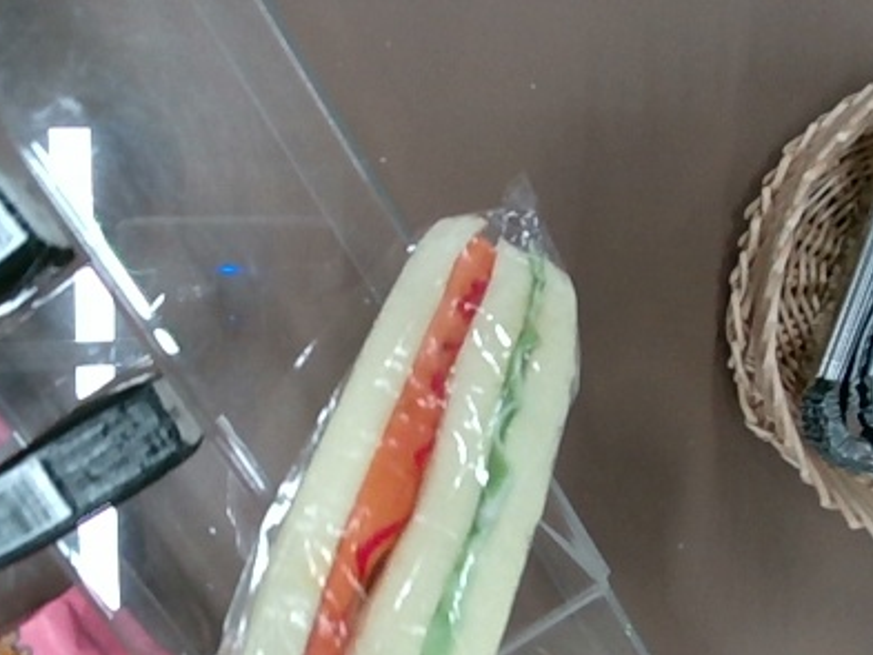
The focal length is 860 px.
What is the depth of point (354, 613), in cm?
16.8
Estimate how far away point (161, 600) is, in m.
0.376
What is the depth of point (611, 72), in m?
0.384
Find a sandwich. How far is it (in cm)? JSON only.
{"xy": [403, 520], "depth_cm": 18.0}
